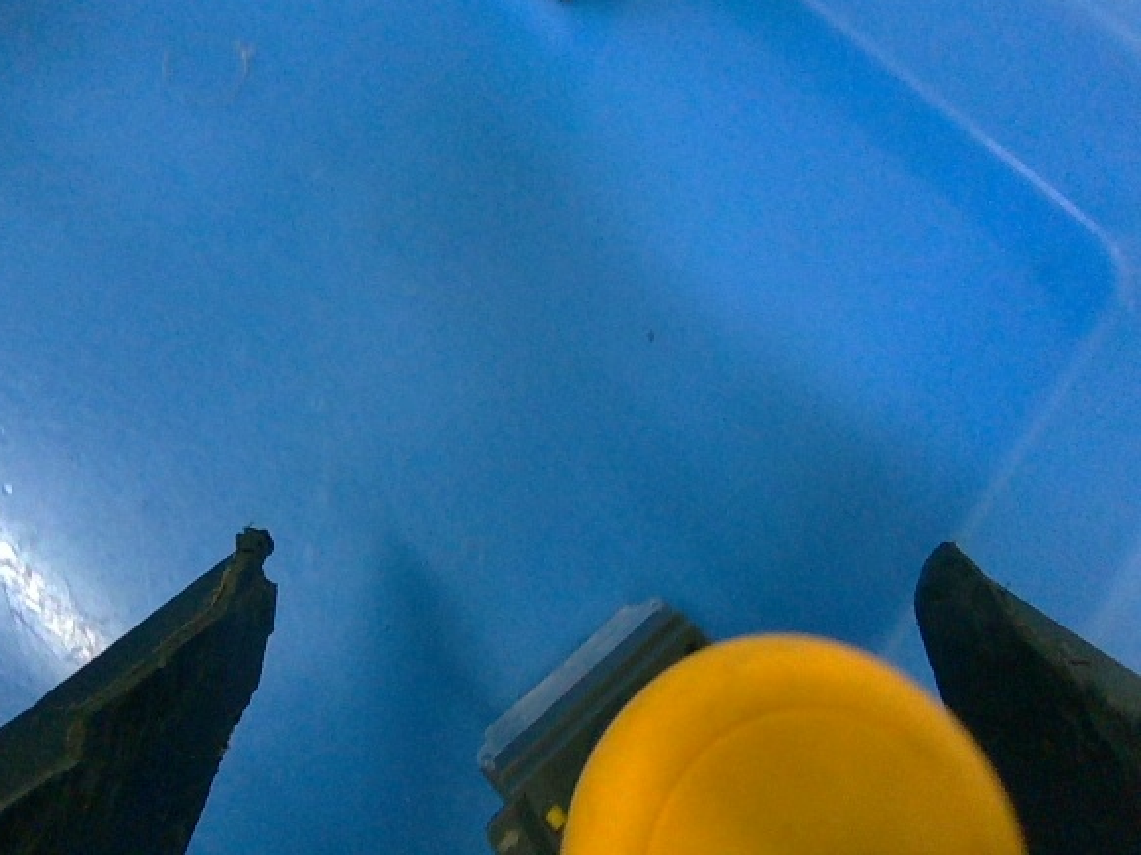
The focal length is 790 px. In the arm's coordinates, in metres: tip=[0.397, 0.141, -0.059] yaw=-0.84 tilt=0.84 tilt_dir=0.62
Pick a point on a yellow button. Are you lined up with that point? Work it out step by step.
Yellow button: at (789, 747)
Going straight down, the gripper lands at: (549, 598)
Gap right in the image ≈ 0.010 m
Gap up in the image ≈ -0.016 m
Image right, in the arm's axes = (cos(yaw), sin(yaw)) = (cos(-0.84), sin(-0.84)) = (0.667, -0.745)
Image up, in the arm's axes = (-sin(yaw), cos(yaw)) = (0.745, 0.667)
Move = gap right * image right + gap up * image up = 0.010 * (0.667, -0.745) + (-0.016) * (0.745, 0.667) = (-0.005, -0.018) m
New position = tip + move = (0.397, 0.141) + (-0.005, -0.018) = (0.392, 0.123) m
Length of the move = sqrt((-0.005)^2 + (-0.018)^2) = 0.019 m
Lined up (within 0.02 m)? 0.019 < 0.02, so yes
